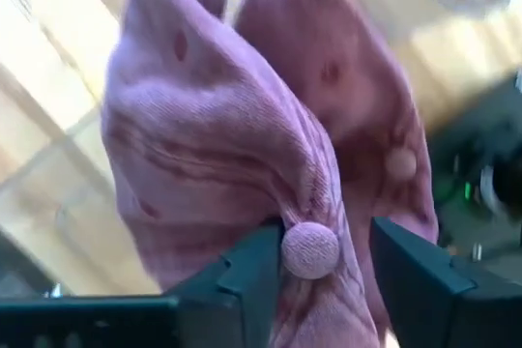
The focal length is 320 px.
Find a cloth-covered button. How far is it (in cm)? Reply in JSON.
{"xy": [309, 249], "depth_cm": 8.9}
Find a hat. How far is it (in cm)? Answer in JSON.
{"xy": [227, 144], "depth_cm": 10.0}
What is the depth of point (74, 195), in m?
0.26
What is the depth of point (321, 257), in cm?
9.0
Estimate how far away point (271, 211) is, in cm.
10.5
